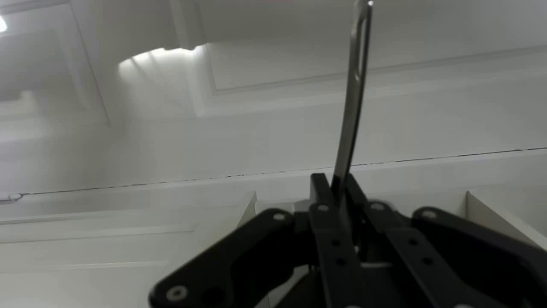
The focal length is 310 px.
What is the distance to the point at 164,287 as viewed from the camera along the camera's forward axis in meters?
0.085

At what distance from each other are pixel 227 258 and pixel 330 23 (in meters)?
0.439

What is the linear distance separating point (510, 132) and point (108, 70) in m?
0.653

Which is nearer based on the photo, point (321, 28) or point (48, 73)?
point (321, 28)

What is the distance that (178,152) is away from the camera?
0.546 metres

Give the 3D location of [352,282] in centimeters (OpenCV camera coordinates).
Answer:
(1.9, 3.1, 7.8)

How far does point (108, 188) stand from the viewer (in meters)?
0.580

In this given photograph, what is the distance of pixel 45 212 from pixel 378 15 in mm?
677

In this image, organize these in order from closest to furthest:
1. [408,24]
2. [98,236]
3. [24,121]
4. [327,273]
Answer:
[327,273], [98,236], [408,24], [24,121]

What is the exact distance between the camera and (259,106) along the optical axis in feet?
1.674

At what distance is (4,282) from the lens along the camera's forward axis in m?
0.277

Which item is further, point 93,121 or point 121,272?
point 93,121

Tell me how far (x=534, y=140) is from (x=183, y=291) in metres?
0.602

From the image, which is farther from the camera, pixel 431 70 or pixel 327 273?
pixel 431 70

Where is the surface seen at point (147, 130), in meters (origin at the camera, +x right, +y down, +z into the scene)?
(-0.220, -0.045, 0.539)

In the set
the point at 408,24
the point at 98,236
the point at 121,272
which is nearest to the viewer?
the point at 121,272

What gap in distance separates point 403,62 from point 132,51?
0.422m

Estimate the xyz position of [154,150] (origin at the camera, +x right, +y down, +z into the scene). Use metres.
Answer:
(-0.212, -0.010, 0.549)

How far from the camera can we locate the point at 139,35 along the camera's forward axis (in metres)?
0.489

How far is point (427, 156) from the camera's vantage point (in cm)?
51.6

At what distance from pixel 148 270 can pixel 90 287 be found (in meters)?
0.045

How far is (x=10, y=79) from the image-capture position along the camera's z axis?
53.7 cm

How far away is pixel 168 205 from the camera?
1.879ft
